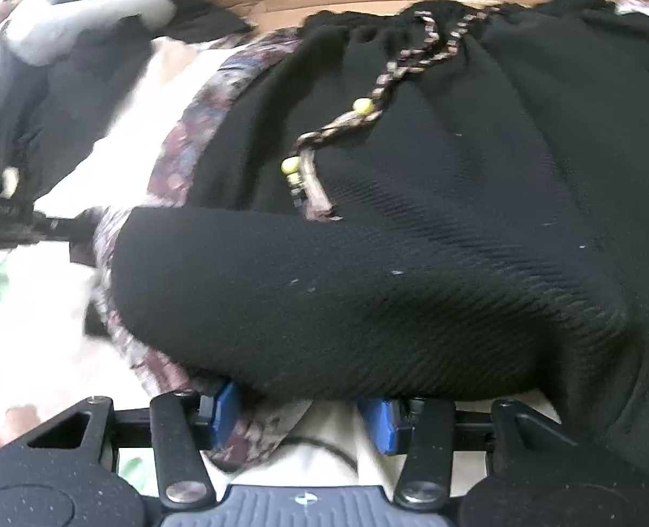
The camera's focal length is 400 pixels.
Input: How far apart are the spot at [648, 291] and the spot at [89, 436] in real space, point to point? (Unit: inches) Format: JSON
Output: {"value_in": 6.9}
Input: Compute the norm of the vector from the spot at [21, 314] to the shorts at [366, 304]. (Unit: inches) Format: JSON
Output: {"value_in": 12.5}
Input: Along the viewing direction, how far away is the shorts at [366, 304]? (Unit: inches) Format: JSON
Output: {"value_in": 3.9}
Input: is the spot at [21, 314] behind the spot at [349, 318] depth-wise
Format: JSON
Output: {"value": true}
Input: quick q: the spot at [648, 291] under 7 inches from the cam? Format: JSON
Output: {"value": true}
